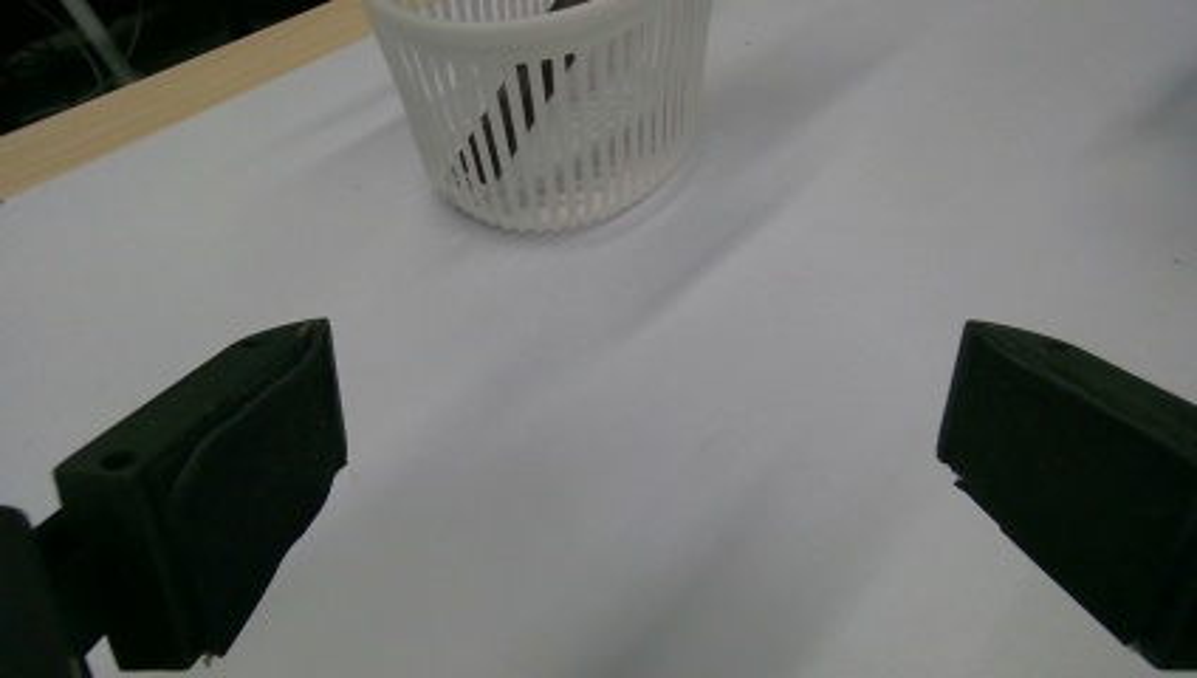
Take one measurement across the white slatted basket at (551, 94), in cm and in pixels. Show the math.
Real size: about 11.7 cm
Edges: (407, 115), (698, 115)
Size in pixels = 698 - 407 = 291 px
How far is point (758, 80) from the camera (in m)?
0.312
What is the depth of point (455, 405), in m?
0.206
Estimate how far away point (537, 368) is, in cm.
21.4
